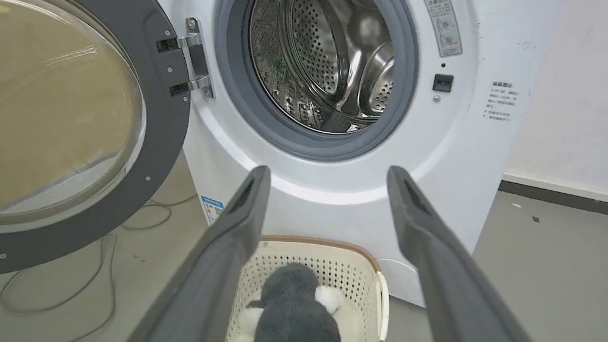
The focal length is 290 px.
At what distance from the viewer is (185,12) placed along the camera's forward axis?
19.09 inches

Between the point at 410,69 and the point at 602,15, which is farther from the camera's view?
the point at 602,15

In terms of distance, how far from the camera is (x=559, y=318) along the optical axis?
0.560 meters

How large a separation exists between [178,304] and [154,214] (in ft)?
3.159

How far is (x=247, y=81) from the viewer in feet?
1.797

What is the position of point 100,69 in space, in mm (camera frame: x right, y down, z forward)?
(-254, -127, 367)

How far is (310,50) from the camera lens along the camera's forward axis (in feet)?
2.688

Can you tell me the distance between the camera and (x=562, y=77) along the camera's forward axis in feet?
2.154

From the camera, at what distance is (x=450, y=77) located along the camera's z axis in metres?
0.348

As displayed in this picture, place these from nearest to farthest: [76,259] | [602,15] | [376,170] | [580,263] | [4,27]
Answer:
1. [4,27]
2. [376,170]
3. [602,15]
4. [580,263]
5. [76,259]

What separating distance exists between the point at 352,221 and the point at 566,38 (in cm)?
67.2

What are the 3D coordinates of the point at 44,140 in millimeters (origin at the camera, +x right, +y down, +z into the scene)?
(-304, -36, 347)

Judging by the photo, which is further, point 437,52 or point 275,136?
point 275,136

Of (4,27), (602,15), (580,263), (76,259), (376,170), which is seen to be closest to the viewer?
(4,27)

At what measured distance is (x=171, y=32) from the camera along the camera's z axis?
1.509 ft

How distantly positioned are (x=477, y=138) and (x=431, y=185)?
3.85 inches

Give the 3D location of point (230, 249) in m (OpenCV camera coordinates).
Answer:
(-0.019, 0.021, 0.079)

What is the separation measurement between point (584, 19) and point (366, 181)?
0.649 meters

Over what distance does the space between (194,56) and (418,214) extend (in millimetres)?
520

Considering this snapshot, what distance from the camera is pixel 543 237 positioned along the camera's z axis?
73.1 cm

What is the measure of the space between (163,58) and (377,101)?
0.543 m

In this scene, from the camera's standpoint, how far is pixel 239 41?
1.657ft

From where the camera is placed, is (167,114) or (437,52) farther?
(167,114)
